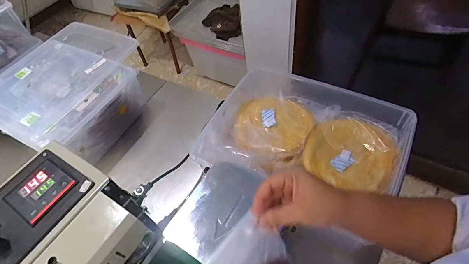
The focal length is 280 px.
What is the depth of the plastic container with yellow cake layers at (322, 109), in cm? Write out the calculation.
Opposite edges: (213, 114), (410, 151)
Actual size ≈ 41.6 cm
Size in the image = √((410 − 213)² + (151 − 114)²) = 200 px
Depth = focal length × actual size / size in the image = 280 × 41.6 / 200 = 58.2 cm
